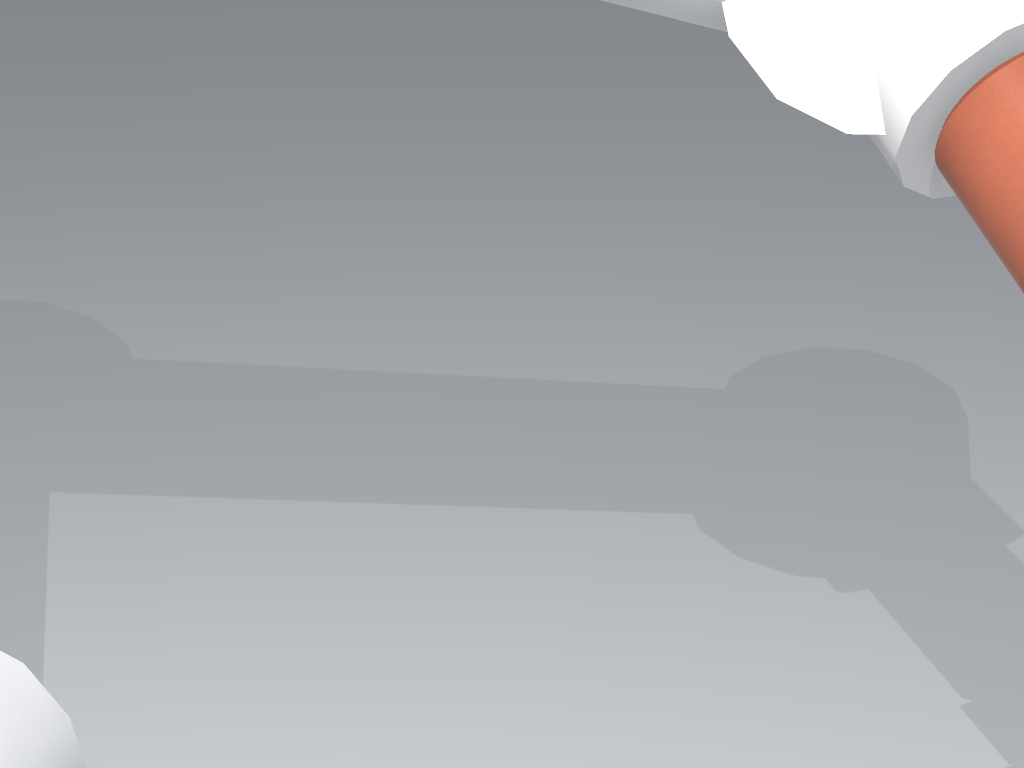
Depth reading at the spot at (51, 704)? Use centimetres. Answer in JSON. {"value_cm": 58}
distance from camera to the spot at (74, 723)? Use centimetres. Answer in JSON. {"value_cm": 88}
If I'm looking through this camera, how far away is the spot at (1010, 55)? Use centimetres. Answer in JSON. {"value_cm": 51}
